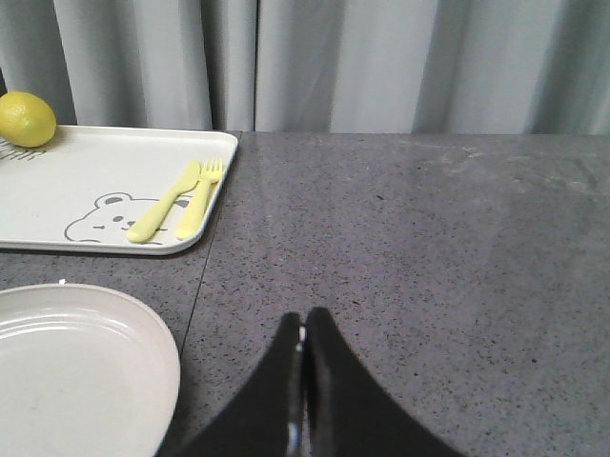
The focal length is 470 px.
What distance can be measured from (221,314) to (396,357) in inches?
5.14

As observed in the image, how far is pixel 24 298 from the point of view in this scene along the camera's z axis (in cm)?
33.3

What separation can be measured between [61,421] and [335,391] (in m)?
0.261

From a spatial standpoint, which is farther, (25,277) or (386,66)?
(386,66)

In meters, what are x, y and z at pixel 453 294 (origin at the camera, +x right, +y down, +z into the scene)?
(0.122, 0.062, 0.381)

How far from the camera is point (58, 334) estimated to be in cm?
32.6

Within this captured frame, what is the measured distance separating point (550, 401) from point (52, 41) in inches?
27.84

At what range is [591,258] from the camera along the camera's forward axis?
0.429 m

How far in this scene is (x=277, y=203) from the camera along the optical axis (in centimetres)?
50.2

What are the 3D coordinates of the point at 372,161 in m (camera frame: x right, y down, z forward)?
(0.090, -0.072, 0.601)

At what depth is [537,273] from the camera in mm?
407

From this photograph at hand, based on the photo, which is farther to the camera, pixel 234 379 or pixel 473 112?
pixel 473 112

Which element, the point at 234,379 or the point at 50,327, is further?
the point at 50,327

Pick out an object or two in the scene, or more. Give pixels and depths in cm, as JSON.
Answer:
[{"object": "off-white plate", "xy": [77, 372], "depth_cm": 30.4}, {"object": "white tray", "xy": [87, 182], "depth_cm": 52.3}]

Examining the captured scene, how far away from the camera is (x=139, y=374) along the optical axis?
297mm

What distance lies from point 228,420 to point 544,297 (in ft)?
1.230

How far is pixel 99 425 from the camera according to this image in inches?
10.71

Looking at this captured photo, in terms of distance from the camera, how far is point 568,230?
1.535 ft
